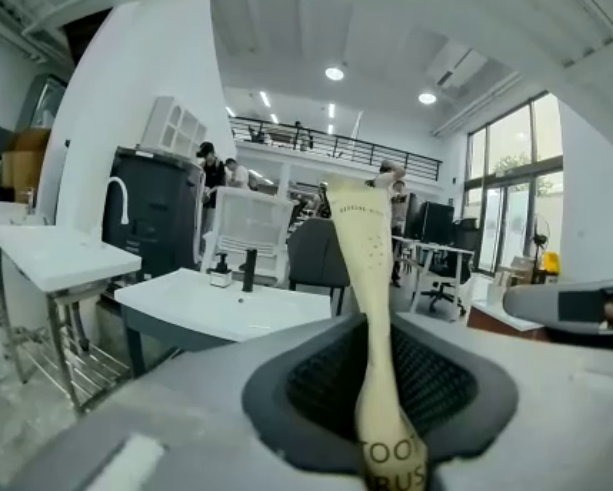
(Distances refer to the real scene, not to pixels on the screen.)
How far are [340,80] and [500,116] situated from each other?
14.814ft

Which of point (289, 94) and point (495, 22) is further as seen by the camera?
point (289, 94)

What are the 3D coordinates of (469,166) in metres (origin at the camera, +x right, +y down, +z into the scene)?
(4.311, -2.035, 4.395)

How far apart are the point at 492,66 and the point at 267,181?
21.670 feet

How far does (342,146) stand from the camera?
5.918 metres

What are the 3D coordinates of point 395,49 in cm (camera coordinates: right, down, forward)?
(178.9, -450.0, 336.3)

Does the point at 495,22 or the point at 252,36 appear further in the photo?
the point at 252,36

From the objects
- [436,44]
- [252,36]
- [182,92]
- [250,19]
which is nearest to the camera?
[182,92]

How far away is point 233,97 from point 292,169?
3.041 meters

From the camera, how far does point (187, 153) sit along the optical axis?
2.859 m

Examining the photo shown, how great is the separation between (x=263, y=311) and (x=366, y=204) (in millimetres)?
717

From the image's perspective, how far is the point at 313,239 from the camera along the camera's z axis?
1.209 metres

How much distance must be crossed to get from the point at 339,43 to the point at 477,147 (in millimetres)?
4619

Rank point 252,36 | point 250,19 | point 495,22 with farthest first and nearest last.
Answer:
1. point 252,36
2. point 250,19
3. point 495,22

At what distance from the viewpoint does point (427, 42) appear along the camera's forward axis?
9.078ft

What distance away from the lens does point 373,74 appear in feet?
14.531

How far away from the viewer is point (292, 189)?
6.348m

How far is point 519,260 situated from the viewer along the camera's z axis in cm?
252.8

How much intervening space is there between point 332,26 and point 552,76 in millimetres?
4915

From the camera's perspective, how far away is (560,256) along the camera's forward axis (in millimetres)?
1790

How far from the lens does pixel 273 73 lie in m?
5.078

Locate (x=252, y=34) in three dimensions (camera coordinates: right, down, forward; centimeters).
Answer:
(-183.7, -534.1, 416.8)

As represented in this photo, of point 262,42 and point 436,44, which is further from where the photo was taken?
point 262,42
